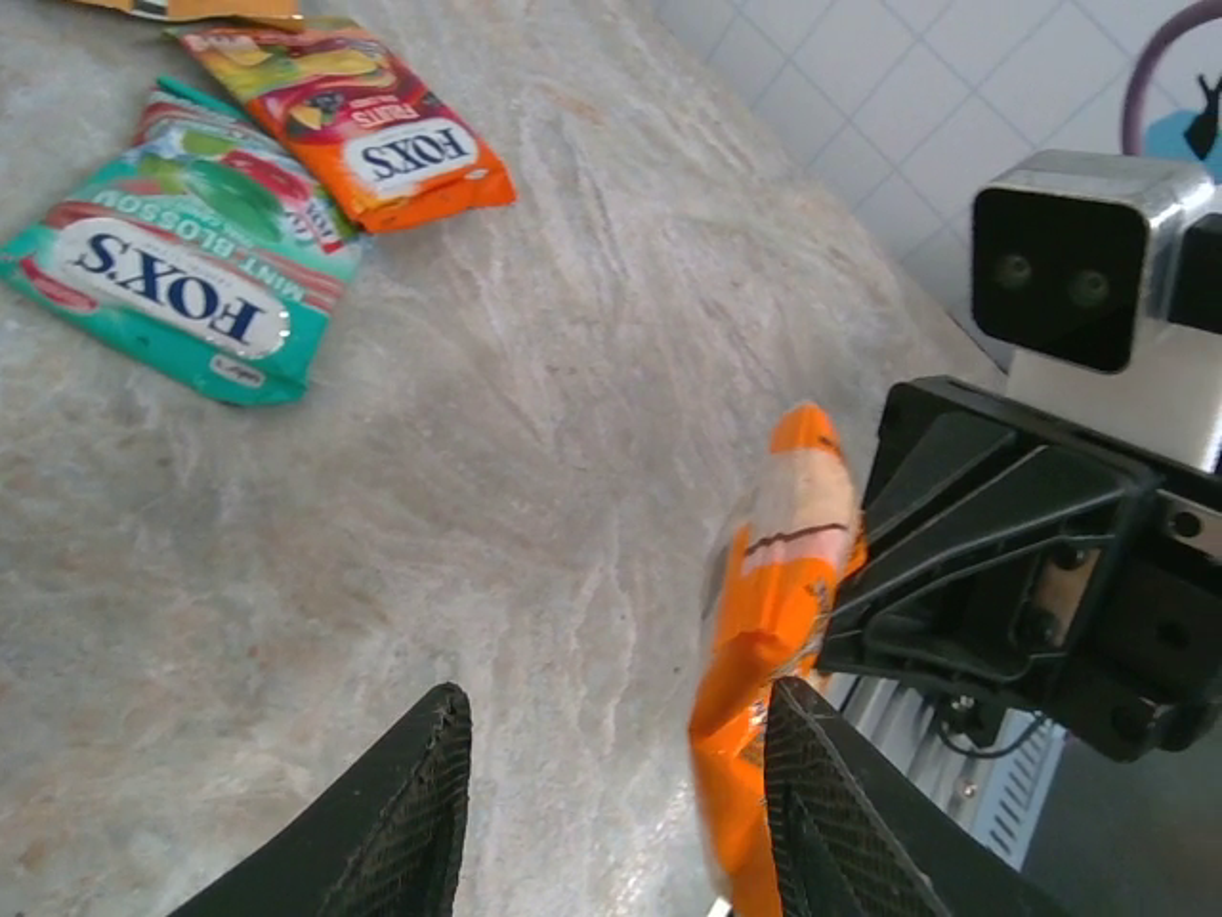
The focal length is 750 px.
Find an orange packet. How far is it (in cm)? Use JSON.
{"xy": [795, 545], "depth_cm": 11.3}
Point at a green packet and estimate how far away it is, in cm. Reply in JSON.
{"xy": [201, 256], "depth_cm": 34.2}
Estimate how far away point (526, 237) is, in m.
0.48
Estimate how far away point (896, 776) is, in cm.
6.8
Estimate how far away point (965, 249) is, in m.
0.69
